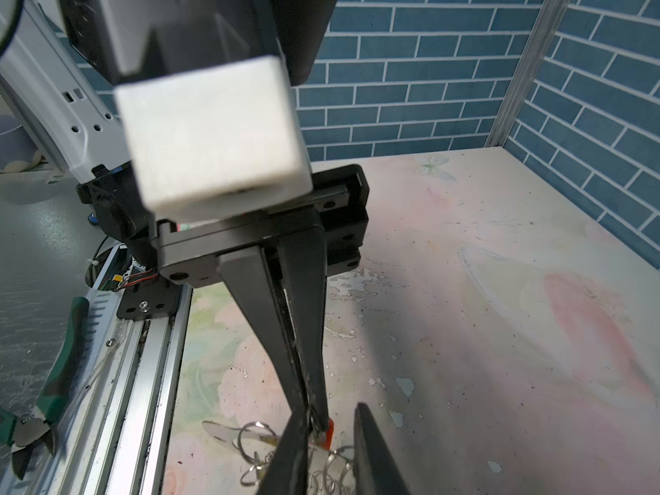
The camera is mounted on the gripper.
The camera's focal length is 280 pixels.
How far does the spot at pixel (602, 175) sit from the spot at pixel (154, 293), in centimeters?
79.9 cm.

How far does the spot at pixel (460, 258) sit from the spot at pixel (459, 480), in centimeters?
28.5 cm.

How far does the spot at pixel (168, 357) sit from the spot at pixel (621, 389), in centimeters?
53.1 cm.

Which is closest to the camera between the spot at pixel (168, 357) and the spot at pixel (350, 457)?
The spot at pixel (350, 457).

How far away from the viewer does the spot at pixel (459, 480) sit, in centimeters?
25.2 cm.

From the camera, how far is the spot at pixel (602, 175), in centimeters?
54.4 cm.

Along the viewing direction, how far away is the spot at pixel (460, 258), in centimeters?
45.0 cm.

distance camera the spot at pixel (621, 389)
Answer in centimeters.
31.6 cm.

